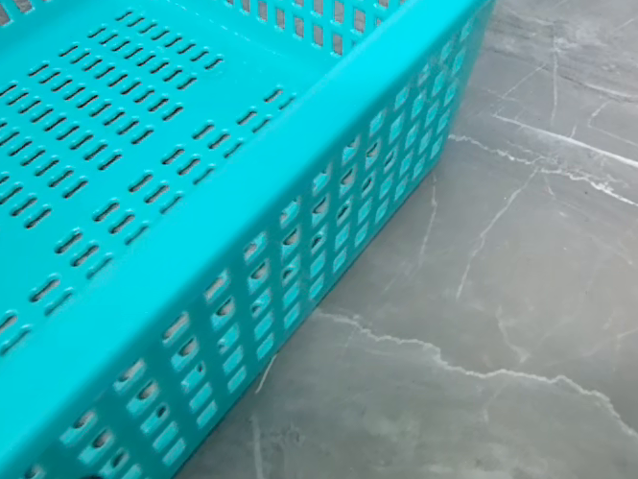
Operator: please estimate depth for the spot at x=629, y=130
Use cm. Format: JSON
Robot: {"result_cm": 23.7}
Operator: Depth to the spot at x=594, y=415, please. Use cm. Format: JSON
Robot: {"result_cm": 18.1}
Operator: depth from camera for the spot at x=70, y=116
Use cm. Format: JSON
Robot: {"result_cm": 28.3}
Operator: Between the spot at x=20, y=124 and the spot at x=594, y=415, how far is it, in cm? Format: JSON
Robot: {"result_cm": 23.9}
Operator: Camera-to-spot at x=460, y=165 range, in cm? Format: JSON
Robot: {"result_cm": 24.0}
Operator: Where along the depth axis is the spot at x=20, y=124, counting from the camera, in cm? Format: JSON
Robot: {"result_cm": 28.3}
